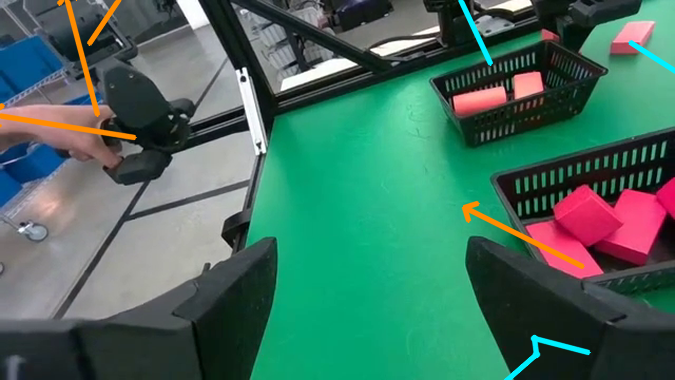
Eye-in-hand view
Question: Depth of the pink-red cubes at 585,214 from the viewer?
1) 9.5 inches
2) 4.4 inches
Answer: 1)

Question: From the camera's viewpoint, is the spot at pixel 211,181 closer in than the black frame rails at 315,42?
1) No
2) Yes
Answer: 1)

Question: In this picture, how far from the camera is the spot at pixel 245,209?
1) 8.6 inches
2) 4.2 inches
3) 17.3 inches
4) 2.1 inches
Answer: 3)

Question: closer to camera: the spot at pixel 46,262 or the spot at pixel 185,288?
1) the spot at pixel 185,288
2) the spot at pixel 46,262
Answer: 1)

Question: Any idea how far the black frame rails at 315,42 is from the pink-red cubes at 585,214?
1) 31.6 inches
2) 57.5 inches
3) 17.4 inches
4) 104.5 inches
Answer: 3)

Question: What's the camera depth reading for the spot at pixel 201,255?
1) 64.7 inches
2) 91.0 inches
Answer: 1)

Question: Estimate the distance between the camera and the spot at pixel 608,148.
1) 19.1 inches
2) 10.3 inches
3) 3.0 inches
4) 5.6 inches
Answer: 2)

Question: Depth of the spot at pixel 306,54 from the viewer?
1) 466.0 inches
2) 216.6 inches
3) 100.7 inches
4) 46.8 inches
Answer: 3)

